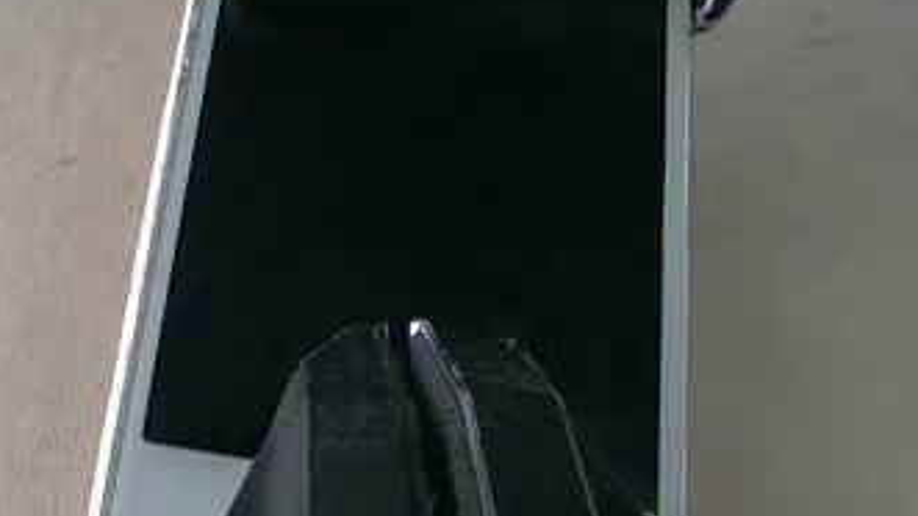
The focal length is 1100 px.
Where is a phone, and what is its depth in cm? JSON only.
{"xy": [425, 115], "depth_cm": 12.1}
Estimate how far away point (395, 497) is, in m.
0.066
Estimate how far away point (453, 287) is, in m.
0.114
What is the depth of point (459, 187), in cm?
11.8
